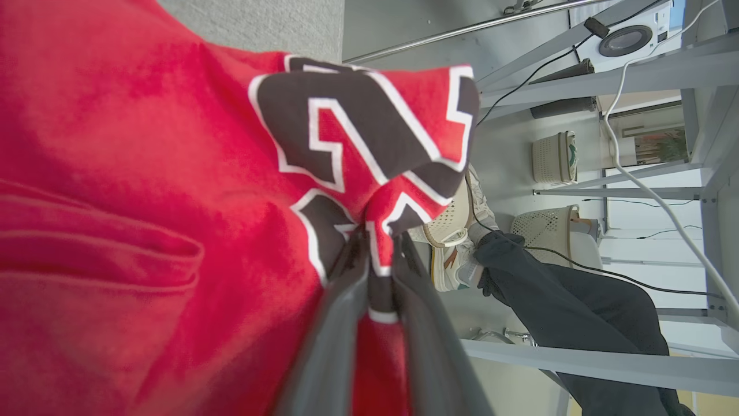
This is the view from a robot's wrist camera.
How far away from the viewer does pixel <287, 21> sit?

About 6.9 in.

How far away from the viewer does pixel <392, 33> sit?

About 39.9 in.

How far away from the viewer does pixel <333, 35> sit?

About 8.0 in.

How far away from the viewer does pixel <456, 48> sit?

About 50.1 in.

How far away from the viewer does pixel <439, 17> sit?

About 47.9 in.

